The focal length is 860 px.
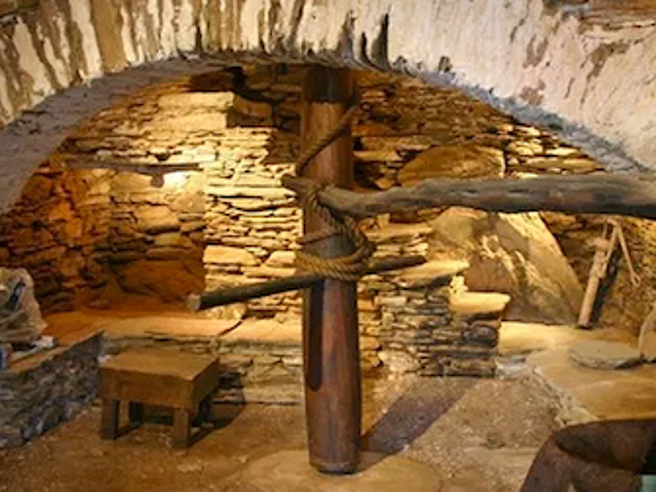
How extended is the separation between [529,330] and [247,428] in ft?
8.74

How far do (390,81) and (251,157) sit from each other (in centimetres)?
141

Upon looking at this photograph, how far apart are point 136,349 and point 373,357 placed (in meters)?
1.82

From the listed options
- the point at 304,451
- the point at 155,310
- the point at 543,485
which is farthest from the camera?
the point at 155,310

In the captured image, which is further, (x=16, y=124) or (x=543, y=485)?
(x=16, y=124)

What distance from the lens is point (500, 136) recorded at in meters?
7.12

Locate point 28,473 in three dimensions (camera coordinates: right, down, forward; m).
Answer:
(-1.70, 1.30, 5.14)

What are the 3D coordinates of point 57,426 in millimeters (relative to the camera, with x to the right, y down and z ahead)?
(-1792, 1204, 5973)

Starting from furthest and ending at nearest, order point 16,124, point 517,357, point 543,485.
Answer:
point 517,357 → point 16,124 → point 543,485

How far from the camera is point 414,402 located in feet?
20.1

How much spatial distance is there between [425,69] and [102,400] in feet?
12.4

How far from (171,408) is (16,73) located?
2.96 meters

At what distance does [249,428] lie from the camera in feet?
19.1

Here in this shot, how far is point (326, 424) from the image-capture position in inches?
186

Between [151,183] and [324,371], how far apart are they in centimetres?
381

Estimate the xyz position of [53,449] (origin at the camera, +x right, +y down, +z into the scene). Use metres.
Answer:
(-1.68, 1.26, 5.53)

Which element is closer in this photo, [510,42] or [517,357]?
[510,42]

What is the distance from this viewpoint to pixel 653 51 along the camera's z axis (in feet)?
8.51

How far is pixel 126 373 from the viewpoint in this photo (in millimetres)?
5683

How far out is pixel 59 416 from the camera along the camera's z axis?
602 centimetres

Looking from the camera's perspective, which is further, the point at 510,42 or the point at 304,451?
the point at 304,451

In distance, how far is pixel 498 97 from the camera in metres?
2.82

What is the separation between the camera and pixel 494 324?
260 inches
